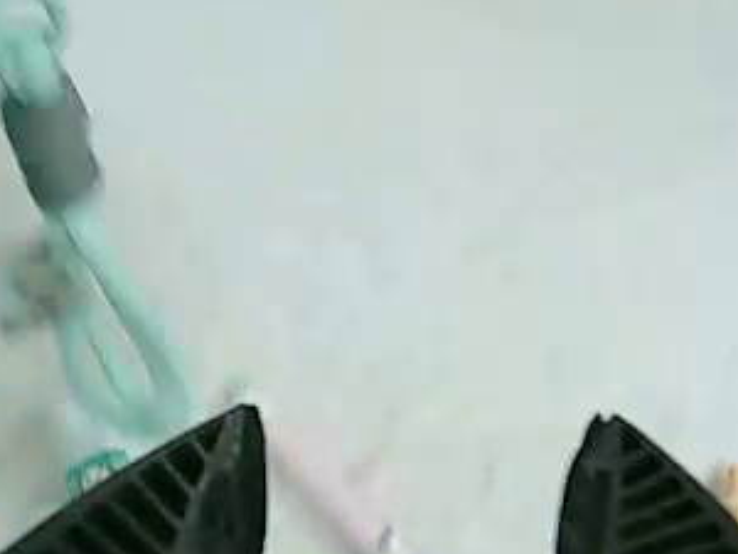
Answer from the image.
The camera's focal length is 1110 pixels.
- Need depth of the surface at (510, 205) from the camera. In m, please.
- 0.400 m.
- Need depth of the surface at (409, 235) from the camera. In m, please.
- 0.388 m.
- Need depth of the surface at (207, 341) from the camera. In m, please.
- 0.358 m.
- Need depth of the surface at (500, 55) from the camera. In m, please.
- 0.426 m.
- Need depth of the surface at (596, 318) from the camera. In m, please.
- 0.386 m.
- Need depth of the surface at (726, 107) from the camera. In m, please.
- 0.430 m.
